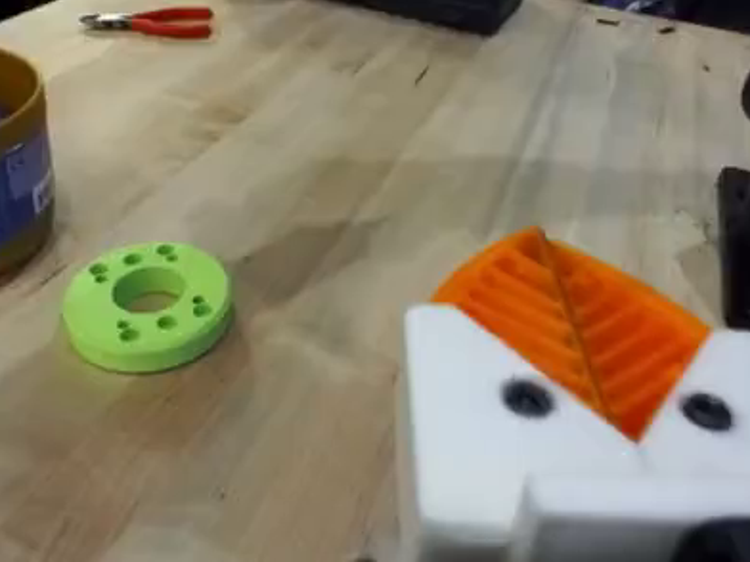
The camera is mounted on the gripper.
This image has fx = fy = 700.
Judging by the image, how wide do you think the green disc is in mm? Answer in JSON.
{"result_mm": 86}
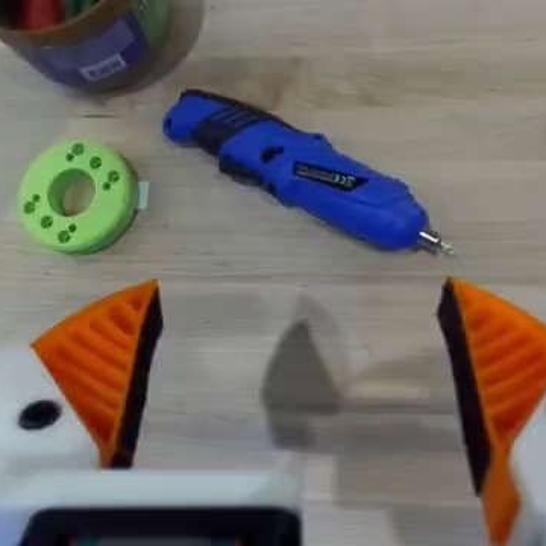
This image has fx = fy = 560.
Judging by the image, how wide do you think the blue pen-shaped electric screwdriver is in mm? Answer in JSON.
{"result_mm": 47}
